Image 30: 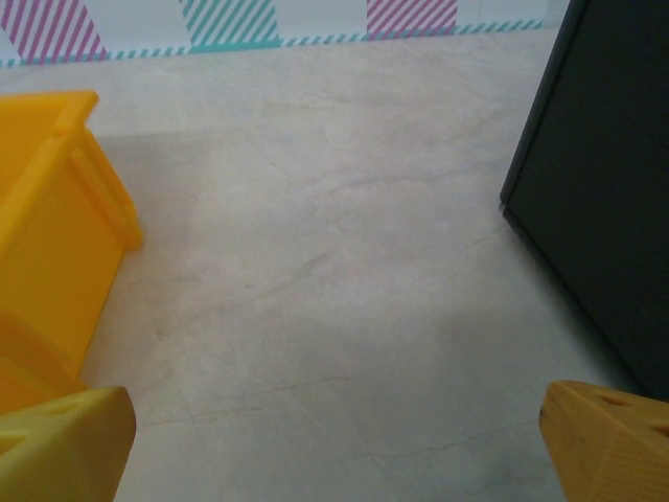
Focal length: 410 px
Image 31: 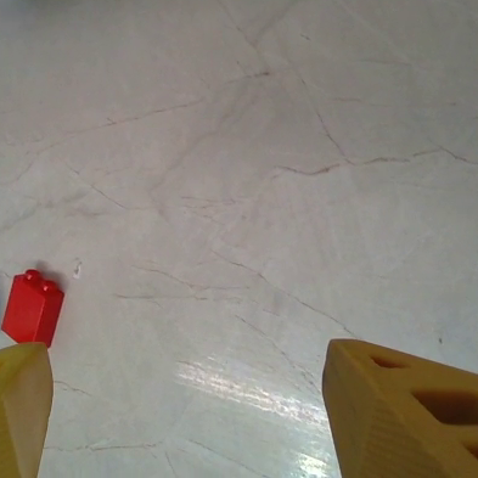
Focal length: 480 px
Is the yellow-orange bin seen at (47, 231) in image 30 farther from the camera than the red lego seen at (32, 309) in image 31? No
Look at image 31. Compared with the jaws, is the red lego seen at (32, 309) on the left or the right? left
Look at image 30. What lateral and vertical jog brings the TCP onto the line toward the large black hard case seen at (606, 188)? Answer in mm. 97 right; 29 up
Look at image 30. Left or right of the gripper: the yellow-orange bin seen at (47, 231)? left
